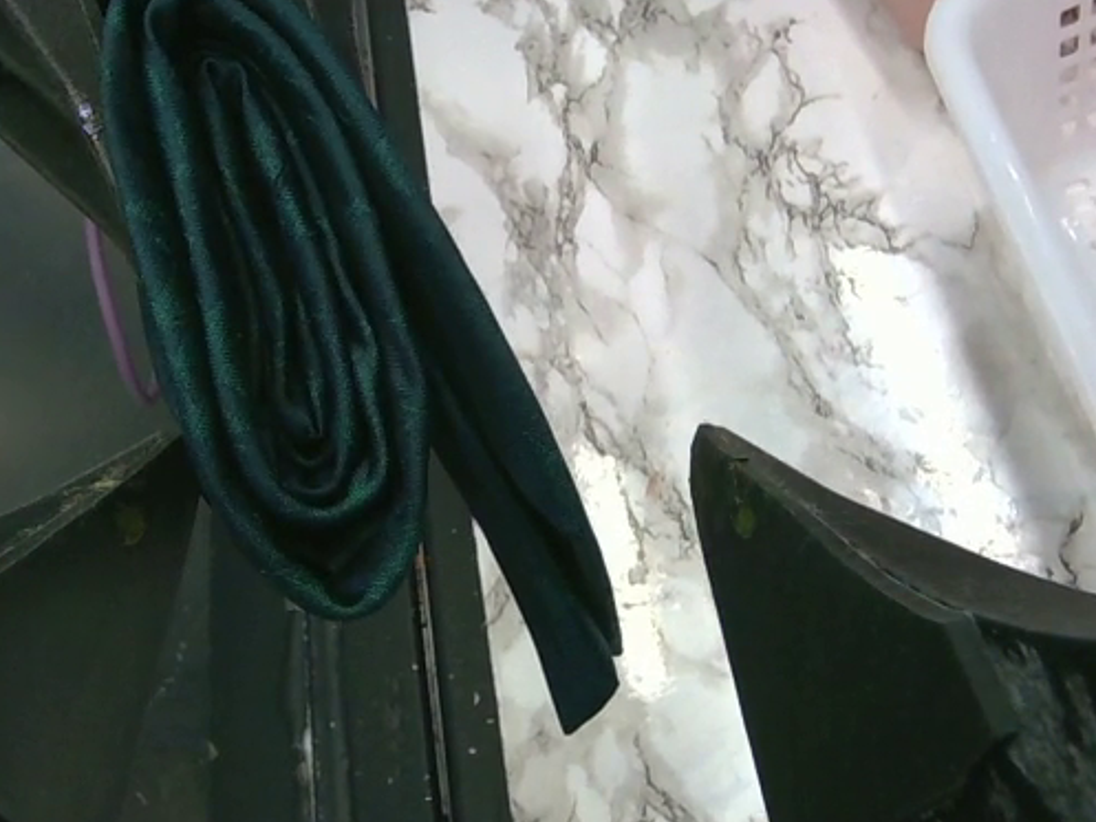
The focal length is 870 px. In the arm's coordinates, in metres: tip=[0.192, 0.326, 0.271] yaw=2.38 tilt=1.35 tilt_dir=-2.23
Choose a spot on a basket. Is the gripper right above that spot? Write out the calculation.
Basket: at (1050, 40)
Spot straight below the gripper: (440, 447)
Offset right in the image ~ 0.164 m
Offset up in the image ~ 0.186 m
Image right, in the arm's axes = (cos(yaw), sin(yaw)) = (cos(2.38), sin(2.38)) = (-0.724, 0.690)
Image up, in the arm's axes = (-sin(yaw), cos(yaw)) = (-0.690, -0.724)
Move = offset right * image right + offset up * image up = 0.164 * (-0.724, 0.690) + 0.186 * (-0.690, -0.724) = (-0.247, -0.022) m
New position = tip + move = (0.192, 0.326) + (-0.247, -0.022) = (-0.055, 0.304) m
Length of the move = sqrt((-0.247)**2 + (-0.022)**2) = 0.248 m
Lined up (within 0.02 m)? 0.248 >= 0.02, so no
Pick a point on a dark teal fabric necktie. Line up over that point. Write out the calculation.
Dark teal fabric necktie: at (325, 333)
Spot straight below the gripper: (440, 447)
Offset right in the image ~ -0.002 m
Offset up in the image ~ 0.008 m
Image right, in the arm's axes = (cos(yaw), sin(yaw)) = (cos(2.38), sin(2.38)) = (-0.724, 0.690)
Image up, in the arm's axes = (-sin(yaw), cos(yaw)) = (-0.690, -0.724)
Move = offset right * image right + offset up * image up = -0.002 * (-0.724, 0.690) + 0.008 * (-0.690, -0.724) = (-0.004, -0.007) m
New position = tip + move = (0.192, 0.326) + (-0.004, -0.007) = (0.188, 0.319) m
Length of the move = sqrt((-0.004)**2 + (-0.007)**2) = 0.008 m
Lined up before the move (within 0.02 m)? 0.008 < 0.02, so yes
